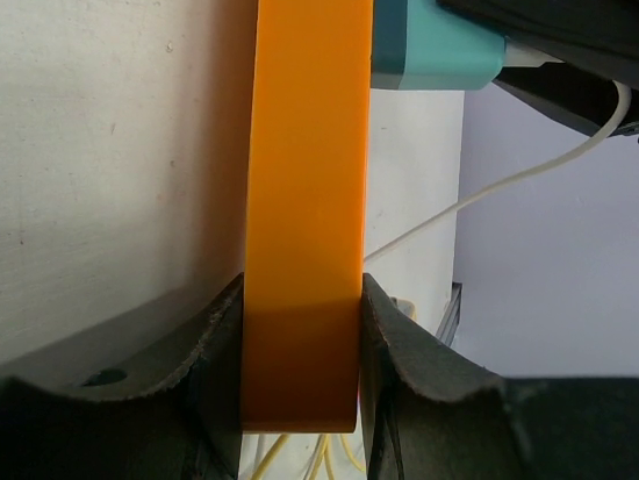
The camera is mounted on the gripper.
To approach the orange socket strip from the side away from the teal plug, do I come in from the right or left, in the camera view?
Left.
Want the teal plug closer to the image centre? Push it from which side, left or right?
Right.
